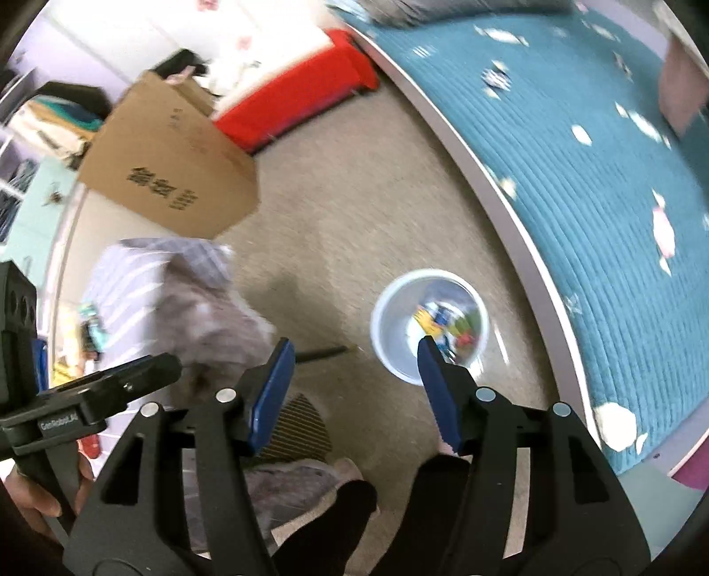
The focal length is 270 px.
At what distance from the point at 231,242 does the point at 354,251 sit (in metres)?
0.667

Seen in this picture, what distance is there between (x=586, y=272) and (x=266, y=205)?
122.8cm

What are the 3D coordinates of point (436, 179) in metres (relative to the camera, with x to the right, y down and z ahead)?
(0.295, -0.344, 0.926)

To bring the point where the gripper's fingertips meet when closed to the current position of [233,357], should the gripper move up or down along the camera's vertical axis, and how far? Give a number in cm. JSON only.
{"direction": "down", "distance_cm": 7.5}

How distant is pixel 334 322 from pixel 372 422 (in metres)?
0.359

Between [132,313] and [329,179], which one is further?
[329,179]

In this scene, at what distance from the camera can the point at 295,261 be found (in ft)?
3.440

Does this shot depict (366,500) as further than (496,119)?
Yes

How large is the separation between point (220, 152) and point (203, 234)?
443 mm

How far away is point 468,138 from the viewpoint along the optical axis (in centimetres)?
46.3

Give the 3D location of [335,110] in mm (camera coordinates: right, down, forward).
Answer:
(-105, -846, 1242)

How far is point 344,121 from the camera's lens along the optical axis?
1.193m

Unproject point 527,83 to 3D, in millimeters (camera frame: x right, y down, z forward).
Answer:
(406, -449, 431)

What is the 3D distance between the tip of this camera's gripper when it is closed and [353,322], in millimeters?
771

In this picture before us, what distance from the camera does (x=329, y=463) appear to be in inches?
30.17

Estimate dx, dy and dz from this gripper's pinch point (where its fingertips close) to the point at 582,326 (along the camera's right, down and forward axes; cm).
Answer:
(33.2, 4.2, 16.3)

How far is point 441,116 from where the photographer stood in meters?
0.526

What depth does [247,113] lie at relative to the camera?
1.079 m

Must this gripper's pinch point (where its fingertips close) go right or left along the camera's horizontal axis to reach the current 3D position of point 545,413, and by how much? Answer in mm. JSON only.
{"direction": "right", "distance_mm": 58}

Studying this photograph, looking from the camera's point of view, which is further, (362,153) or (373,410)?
(362,153)

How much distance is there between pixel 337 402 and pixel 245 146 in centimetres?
128.4

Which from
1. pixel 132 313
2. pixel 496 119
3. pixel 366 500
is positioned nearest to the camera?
pixel 132 313

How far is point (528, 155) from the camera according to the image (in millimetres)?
391

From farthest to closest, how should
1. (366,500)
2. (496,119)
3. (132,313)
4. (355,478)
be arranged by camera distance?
(355,478), (366,500), (496,119), (132,313)

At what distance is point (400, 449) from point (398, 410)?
0.433 ft

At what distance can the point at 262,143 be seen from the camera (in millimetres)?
1371

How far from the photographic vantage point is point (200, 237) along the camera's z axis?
1270mm
